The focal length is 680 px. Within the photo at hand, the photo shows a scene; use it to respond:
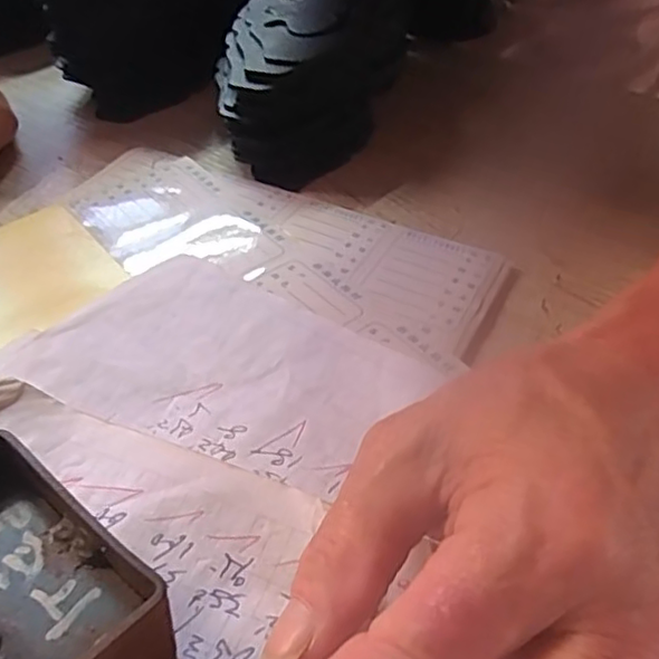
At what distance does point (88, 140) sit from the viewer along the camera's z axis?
377 millimetres

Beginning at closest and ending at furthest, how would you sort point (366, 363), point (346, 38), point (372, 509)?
1. point (372, 509)
2. point (366, 363)
3. point (346, 38)

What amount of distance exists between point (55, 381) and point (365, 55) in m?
0.429

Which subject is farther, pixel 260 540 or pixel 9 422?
pixel 9 422

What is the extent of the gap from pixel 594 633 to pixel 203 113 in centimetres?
35.2

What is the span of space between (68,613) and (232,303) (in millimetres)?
139

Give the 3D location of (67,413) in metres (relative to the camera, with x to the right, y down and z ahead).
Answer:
(-0.087, 0.028, 0.220)

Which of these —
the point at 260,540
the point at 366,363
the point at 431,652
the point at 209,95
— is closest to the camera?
the point at 431,652

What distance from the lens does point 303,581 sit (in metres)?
0.156

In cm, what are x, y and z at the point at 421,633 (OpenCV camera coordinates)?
(1.7, 5.8, 12.9)

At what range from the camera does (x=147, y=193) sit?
32.8 cm

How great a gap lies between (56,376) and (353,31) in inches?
16.91

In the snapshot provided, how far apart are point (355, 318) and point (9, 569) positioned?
155mm

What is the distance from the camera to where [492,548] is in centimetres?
13.3

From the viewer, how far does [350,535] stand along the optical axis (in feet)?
0.517

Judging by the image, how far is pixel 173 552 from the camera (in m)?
0.187

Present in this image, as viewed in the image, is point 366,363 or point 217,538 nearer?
point 217,538

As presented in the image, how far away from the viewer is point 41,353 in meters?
0.238

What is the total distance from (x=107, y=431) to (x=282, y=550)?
0.231ft

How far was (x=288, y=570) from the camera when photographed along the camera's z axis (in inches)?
7.23

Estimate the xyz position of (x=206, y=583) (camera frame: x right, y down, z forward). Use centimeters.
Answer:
(-3.4, 6.9, 18.1)

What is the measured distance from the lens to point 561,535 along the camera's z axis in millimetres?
132
